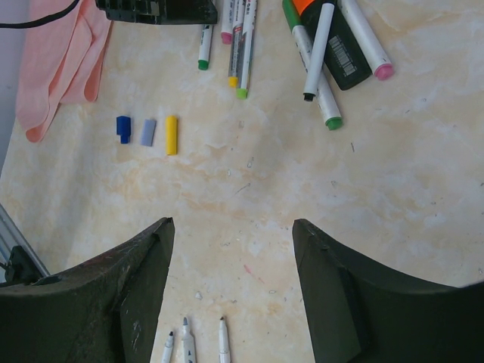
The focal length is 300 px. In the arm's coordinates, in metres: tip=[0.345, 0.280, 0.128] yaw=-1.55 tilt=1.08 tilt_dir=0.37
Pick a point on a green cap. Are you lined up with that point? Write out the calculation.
Green cap: at (291, 14)
Spot straight below the gripper: (308, 220)
Gap right in the image: about -0.004 m
Gap up in the image: about 0.172 m
Image right, in the arm's axes = (cos(yaw), sin(yaw)) = (cos(-1.55), sin(-1.55)) = (0.021, -1.000)
Image up, in the arm's axes = (-sin(yaw), cos(yaw)) = (1.000, 0.021)
Move = gap right * image right + gap up * image up = -0.004 * (0.021, -1.000) + 0.172 * (1.000, 0.021) = (0.172, 0.008) m
Goal = tip + move = (0.345, 0.280) + (0.172, 0.008) = (0.517, 0.288) m
Distance to move = sqrt(0.172^2 + 0.008^2) = 0.172 m
Lined up (within 0.02 m)? 0.172 >= 0.02, so no
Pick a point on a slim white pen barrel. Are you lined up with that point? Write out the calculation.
Slim white pen barrel: at (316, 68)
Spot straight below the gripper: (308, 220)
Gap right in the image: about 0.018 m
Gap up in the image: about 0.116 m
Image right, in the arm's axes = (cos(yaw), sin(yaw)) = (cos(-1.55), sin(-1.55)) = (0.021, -1.000)
Image up, in the arm's axes = (-sin(yaw), cos(yaw)) = (1.000, 0.021)
Move = gap right * image right + gap up * image up = 0.018 * (0.021, -1.000) + 0.116 * (1.000, 0.021) = (0.116, -0.016) m
Goal = tip + move = (0.345, 0.280) + (0.116, -0.016) = (0.461, 0.264) m
Distance to move = sqrt(0.116^2 + (-0.016)^2) = 0.117 m
Lined up (within 0.02 m)? 0.117 >= 0.02, so no
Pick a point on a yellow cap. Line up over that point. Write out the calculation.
Yellow cap: at (232, 79)
Spot straight below the gripper: (308, 220)
Gap right in the image: about -0.065 m
Gap up in the image: about 0.131 m
Image right, in the arm's axes = (cos(yaw), sin(yaw)) = (cos(-1.55), sin(-1.55)) = (0.021, -1.000)
Image up, in the arm's axes = (-sin(yaw), cos(yaw)) = (1.000, 0.021)
Move = gap right * image right + gap up * image up = -0.065 * (0.021, -1.000) + 0.131 * (1.000, 0.021) = (0.130, 0.068) m
Goal = tip + move = (0.345, 0.280) + (0.130, 0.068) = (0.475, 0.348) m
Distance to move = sqrt(0.130^2 + 0.068^2) = 0.147 m
Lined up before moving (within 0.02 m)? 0.147 >= 0.02, so no
